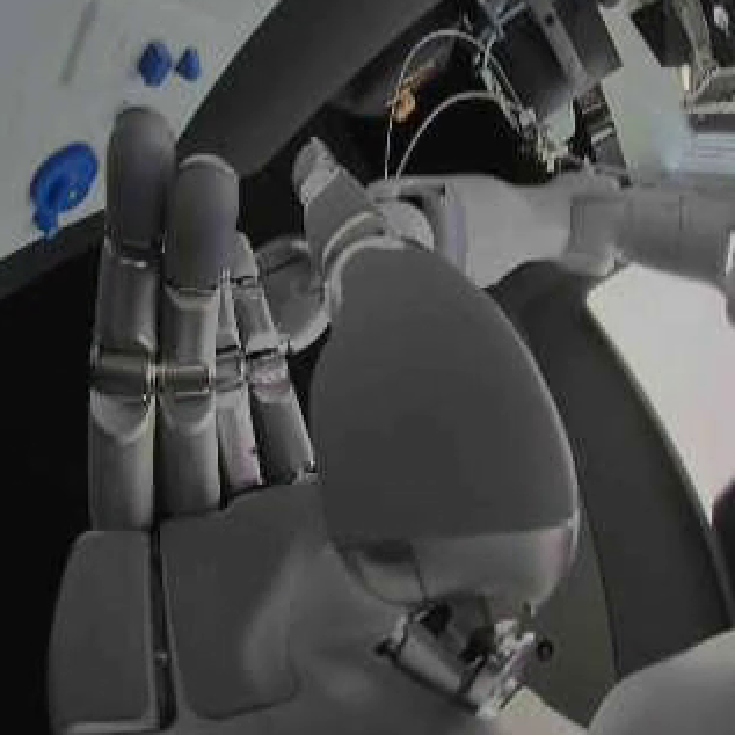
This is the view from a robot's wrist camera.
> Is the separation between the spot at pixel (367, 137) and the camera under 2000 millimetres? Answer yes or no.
No
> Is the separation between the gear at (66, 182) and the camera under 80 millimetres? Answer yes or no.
No
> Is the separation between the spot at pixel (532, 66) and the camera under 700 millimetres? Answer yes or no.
No
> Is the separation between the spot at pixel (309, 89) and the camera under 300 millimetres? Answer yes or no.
No
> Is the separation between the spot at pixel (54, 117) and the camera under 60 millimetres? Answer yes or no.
No
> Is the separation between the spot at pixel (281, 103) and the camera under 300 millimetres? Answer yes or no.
No
